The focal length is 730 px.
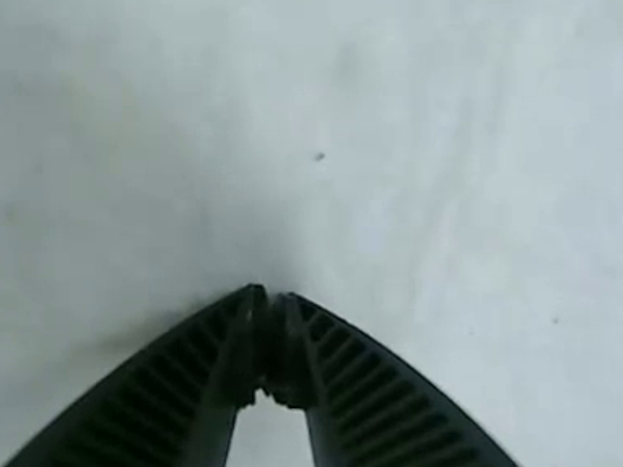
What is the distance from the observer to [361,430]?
0.100 meters

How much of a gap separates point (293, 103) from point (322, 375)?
0.052 metres

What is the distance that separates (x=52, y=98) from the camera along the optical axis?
0.408 feet

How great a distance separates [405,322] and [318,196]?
0.037 meters

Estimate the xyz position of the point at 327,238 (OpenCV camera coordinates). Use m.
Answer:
(0.003, 0.001, 0.145)

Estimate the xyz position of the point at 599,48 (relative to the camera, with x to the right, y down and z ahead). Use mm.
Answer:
(58, -37, 147)

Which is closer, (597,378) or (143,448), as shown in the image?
(143,448)

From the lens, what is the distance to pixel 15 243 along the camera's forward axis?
0.130m

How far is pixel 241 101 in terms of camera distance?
13.2 centimetres

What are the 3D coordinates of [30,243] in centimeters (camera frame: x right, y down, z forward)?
(-5.0, 0.2, 13.1)

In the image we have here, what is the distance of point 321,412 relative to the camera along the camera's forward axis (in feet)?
0.342

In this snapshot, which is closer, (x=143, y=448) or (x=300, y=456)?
(x=143, y=448)

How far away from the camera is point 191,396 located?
0.352 feet

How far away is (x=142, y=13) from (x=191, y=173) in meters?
0.029

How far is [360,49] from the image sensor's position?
0.135 metres

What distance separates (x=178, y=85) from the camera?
0.128 metres

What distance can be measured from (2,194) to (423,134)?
7.8 cm

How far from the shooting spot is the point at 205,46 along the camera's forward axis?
0.128 m

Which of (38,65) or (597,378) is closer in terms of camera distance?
(38,65)

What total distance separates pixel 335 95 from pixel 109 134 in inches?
1.63

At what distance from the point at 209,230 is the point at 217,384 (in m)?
0.036
